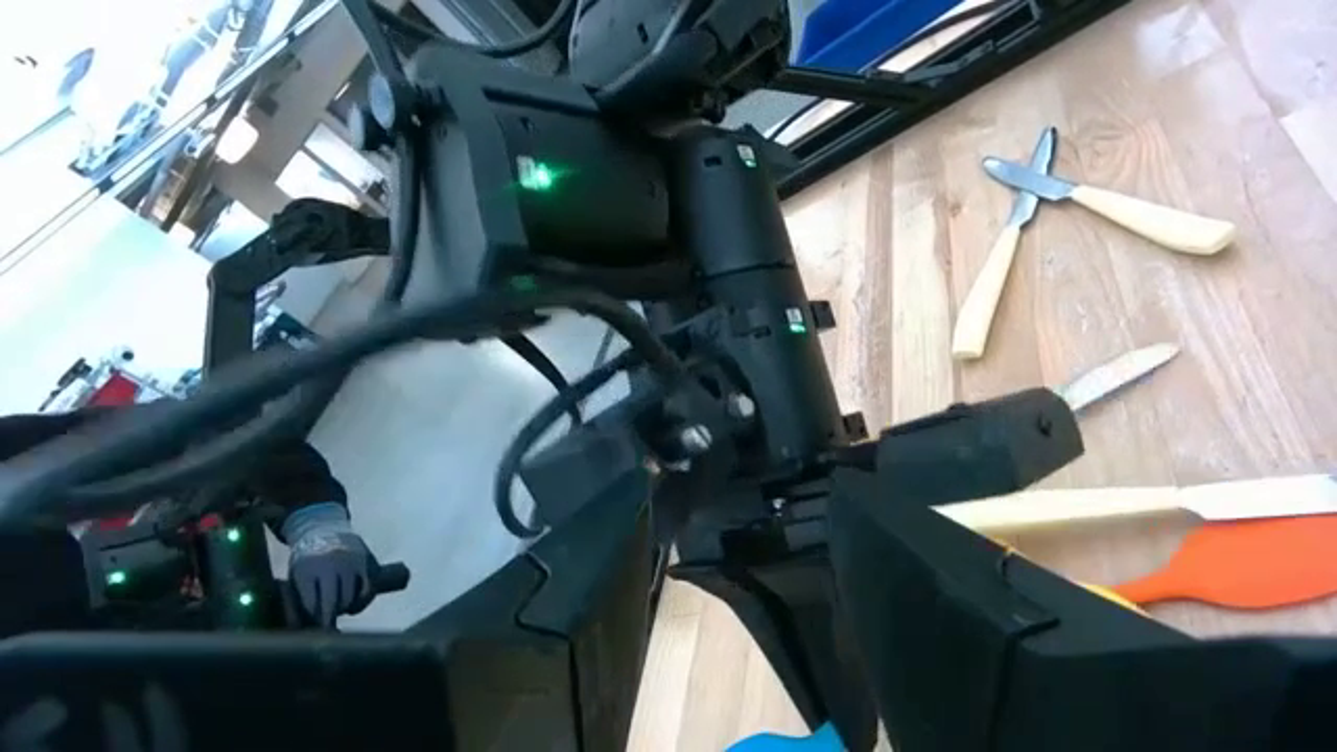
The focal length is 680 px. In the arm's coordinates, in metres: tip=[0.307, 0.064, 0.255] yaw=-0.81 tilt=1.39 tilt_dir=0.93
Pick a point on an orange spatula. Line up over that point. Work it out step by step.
Orange spatula: at (1233, 565)
Spot straight below the gripper: below the picture
Error right in the picture ≈ 0.070 m
Error up in the picture ≈ 0.105 m
Picture right, in the arm's axes = (cos(yaw), sin(yaw)) = (cos(-0.81), sin(-0.81)) = (0.689, -0.724)
Picture up, in the arm's axes = (-sin(yaw), cos(yaw)) = (0.724, 0.689)
Move = error right × picture right + error up × picture up = 0.070 × (0.689, -0.724) + 0.105 × (0.724, 0.689) = (0.124, 0.022) m
New position = tip + move = (0.307, 0.064) + (0.124, 0.022) = (0.431, 0.086) m
Distance to move = √(0.124² + 0.022²) = 0.126 m
Lined up to begin with (within 0.02 m)? 0.126 ≥ 0.02, so no
